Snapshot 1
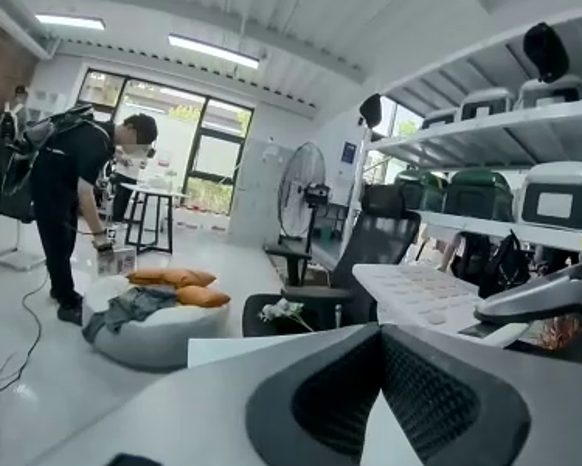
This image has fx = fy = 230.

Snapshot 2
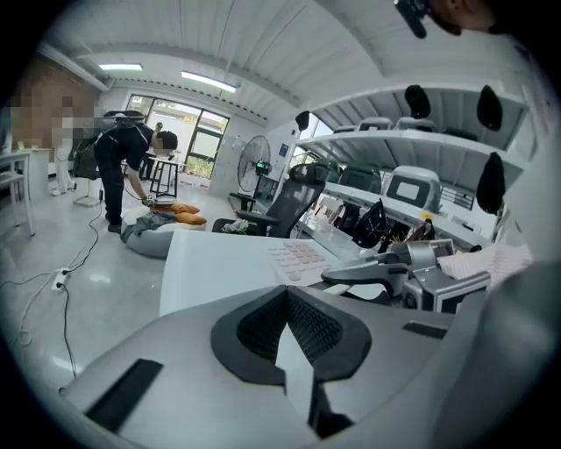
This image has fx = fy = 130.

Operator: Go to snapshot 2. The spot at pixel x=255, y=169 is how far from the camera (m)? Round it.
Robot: Along the camera's viewing axis, the spot at pixel x=255, y=169 is 1.7 metres out.
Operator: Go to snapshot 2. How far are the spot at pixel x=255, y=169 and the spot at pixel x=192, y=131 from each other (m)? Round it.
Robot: Measured in 3D, the distance from the spot at pixel x=255, y=169 to the spot at pixel x=192, y=131 is 3.5 metres.
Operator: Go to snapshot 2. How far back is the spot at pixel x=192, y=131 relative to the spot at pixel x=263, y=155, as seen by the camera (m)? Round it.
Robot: Along the optical axis, the spot at pixel x=192, y=131 lies beyond the spot at pixel x=263, y=155 by 1.4 metres.
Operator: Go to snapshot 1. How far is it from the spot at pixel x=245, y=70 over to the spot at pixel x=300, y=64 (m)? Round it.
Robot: Measured point to point, the spot at pixel x=245, y=70 and the spot at pixel x=300, y=64 are 1.1 metres apart.
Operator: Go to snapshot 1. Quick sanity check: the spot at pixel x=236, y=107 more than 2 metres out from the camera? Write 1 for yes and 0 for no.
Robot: 1
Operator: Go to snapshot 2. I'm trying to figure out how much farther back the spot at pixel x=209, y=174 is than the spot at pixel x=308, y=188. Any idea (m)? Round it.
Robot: Subtracting the depth of the spot at pixel x=308, y=188 from that of the spot at pixel x=209, y=174 gives 3.0 metres.
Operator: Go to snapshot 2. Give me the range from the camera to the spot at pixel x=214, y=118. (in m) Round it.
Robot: The camera sees the spot at pixel x=214, y=118 at a depth of 3.3 metres.
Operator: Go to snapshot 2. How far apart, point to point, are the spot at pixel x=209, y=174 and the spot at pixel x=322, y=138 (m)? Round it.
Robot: The spot at pixel x=209, y=174 and the spot at pixel x=322, y=138 sit about 4.1 metres from each other.
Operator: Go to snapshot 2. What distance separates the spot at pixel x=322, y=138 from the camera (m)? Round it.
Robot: Along the camera's viewing axis, the spot at pixel x=322, y=138 is 1.1 metres out.
